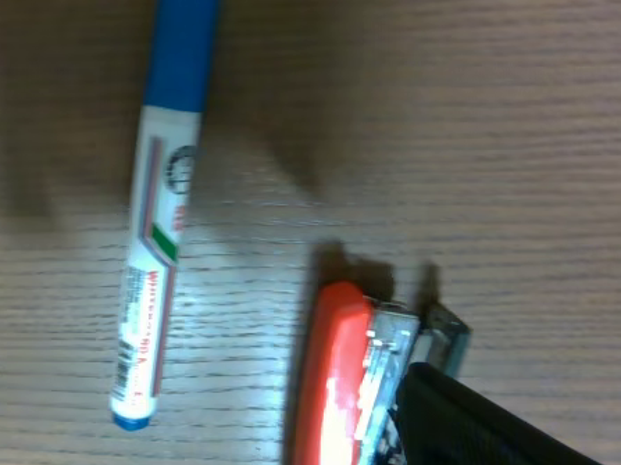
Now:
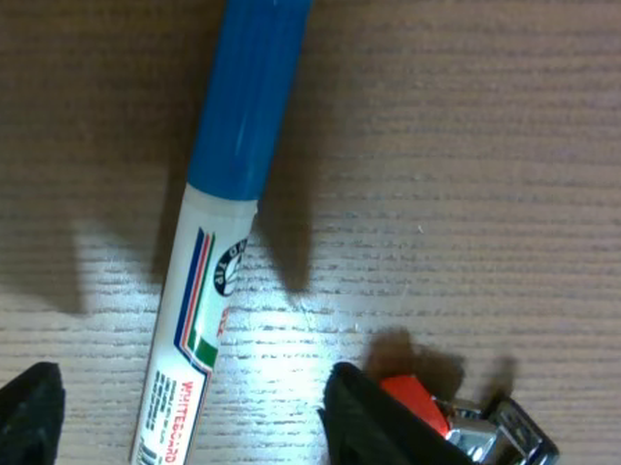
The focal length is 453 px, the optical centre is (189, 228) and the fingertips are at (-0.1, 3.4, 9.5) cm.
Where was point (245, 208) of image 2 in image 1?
[189, 118]
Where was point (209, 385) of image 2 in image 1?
[174, 280]
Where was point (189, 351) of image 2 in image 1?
[151, 243]
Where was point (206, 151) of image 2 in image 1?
[157, 74]
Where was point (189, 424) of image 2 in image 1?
[158, 312]
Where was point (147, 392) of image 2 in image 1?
[123, 289]
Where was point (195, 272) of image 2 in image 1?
[150, 173]
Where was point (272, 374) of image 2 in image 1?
[231, 286]
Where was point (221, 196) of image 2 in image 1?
[169, 107]
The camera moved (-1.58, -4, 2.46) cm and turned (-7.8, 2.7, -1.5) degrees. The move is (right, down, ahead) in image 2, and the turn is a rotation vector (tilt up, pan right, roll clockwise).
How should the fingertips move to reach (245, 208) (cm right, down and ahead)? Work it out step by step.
In image 1: (189, 118)
Lens distortion: small
Without the rotation = (189, 118) rotated by (7.8, -2.7, 1.5) degrees = (171, 50)
Parallax in y = 50 - 208 = -158 px
Pixels from centre = 50 - 228 = -178 px
Depth = (focal length * move down - pixels from centre * move ahead) / parallax = (453 * (-4) - (-178) * 2.46) / (-158) = (-1812 - (-437.88)) / (-158) = -1374.12 / (-158) = 8.7 cm
Right of the camera = (x - centre x) * depth / focal length = (245 - 189) * 8.7 / 453 = 1.1 cm
Down from the camera = (y - centre y) * depth / focal length = (208 - 228) * 8.7 / 453 = -0.4 cm
Offset = (right, down, depth) - fingertips = (1.1, -0.4, 8.7) - (-0.1, 3.4, 9.5) = (1.2, -3.8, -0.8) cm
Between the fingers? no
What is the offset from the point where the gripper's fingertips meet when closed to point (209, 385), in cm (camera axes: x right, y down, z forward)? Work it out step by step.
In image 1: (174, 280)
Lens distortion: small
Without the rotation = (174, 280) rotated by (7.8, -2.7, 1.5) degrees = (152, 217)
Parallax in y = 217 - 385 = -168 px
Pixels from centre = 217 - 228 = -11 px
Depth = (focal length * move down - pixels from centre * move ahead) / parallax = (453 * (-4) - (-11) * 2.46) / (-168) = (-1812 - (-27.06)) / (-168) = -1784.94 / (-168) = 10.6 cm
Right of the camera = (x - centre x) * depth / focal length = (209 - 189) * 10.6 / 453 = 0.5 cm
Down from the camera = (y - centre y) * depth / focal length = (385 - 228) * 10.6 / 453 = 3.7 cm
Offset = (right, down, depth) - fingertips = (0.5, 3.7, 10.6) - (-0.1, 3.4, 9.5) = (0.6, 0.3, 1.1) cm
Between the fingers? maybe
